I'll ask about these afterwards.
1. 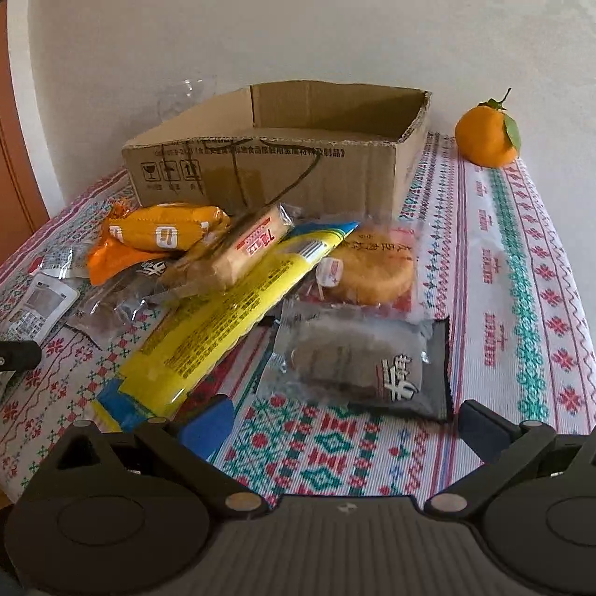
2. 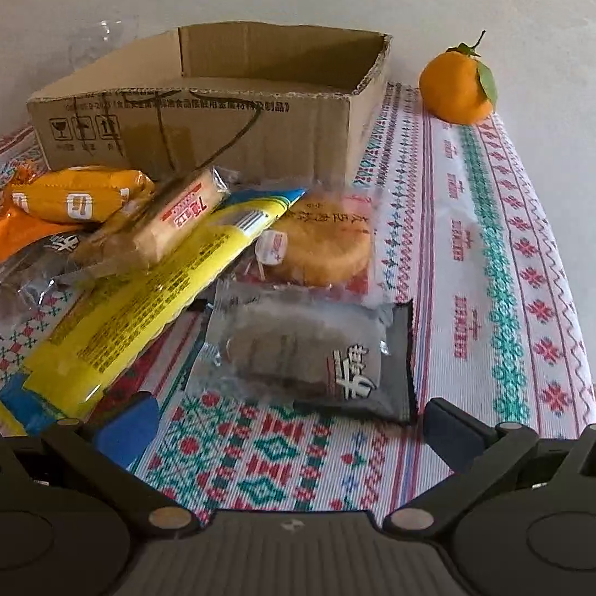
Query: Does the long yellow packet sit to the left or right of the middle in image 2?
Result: Left.
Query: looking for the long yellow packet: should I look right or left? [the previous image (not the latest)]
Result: Left.
